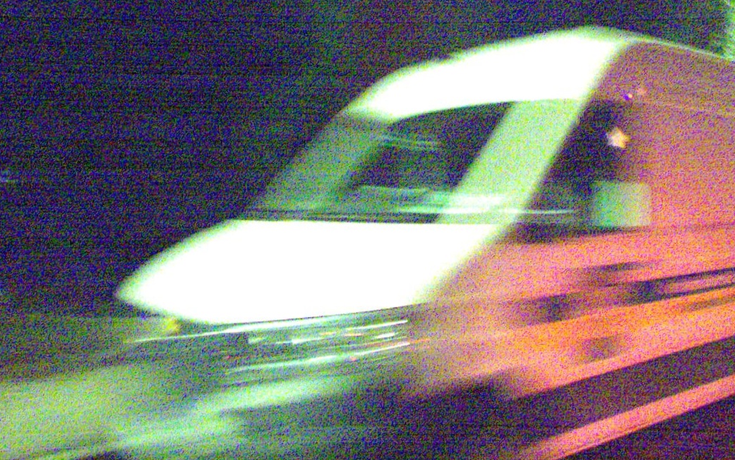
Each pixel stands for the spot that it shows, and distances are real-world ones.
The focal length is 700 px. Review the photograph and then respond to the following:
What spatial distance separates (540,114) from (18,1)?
16.9 feet

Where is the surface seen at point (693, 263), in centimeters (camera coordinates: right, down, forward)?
(194, 19, 410)

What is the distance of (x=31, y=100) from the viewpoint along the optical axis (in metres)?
6.28

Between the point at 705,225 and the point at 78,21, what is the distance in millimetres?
5128

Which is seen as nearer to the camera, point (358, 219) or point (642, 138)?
point (358, 219)

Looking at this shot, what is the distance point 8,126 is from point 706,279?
18.7ft

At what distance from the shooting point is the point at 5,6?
613cm

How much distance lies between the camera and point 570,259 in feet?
11.2

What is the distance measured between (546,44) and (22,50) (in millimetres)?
4788

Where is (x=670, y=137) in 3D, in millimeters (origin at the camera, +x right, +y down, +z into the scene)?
(1821, -532, 4112)

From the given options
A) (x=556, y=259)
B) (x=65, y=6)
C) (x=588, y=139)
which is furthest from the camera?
(x=65, y=6)

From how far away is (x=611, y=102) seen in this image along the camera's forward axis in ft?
12.7

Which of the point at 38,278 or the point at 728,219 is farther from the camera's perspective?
the point at 38,278

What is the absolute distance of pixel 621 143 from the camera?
13.1 feet

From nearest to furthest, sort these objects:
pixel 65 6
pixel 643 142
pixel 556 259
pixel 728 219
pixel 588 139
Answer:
pixel 556 259
pixel 643 142
pixel 588 139
pixel 728 219
pixel 65 6

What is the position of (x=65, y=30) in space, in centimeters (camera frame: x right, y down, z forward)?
(-259, -165, 605)

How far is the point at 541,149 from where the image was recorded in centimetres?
336

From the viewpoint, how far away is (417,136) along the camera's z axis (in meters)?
4.39

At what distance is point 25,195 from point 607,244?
607 cm

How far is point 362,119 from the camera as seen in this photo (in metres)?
4.88

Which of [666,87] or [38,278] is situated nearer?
[666,87]

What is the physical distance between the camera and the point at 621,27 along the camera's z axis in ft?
13.1

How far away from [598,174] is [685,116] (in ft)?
2.29
